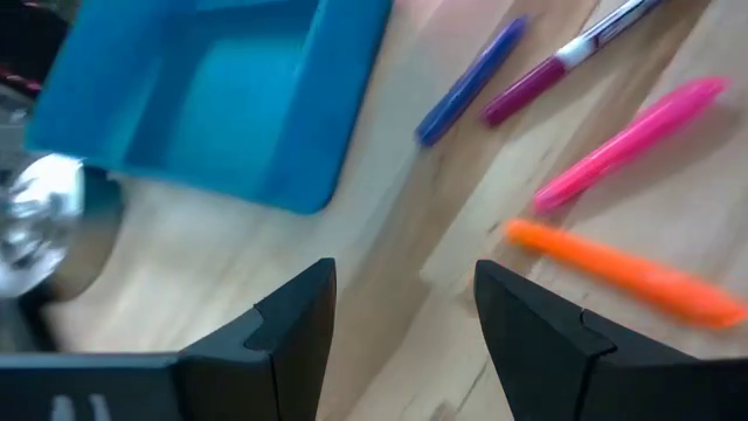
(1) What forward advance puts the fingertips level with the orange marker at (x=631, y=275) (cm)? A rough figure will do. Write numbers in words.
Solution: four centimetres
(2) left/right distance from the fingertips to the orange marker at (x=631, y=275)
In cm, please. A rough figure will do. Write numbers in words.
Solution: nine centimetres right
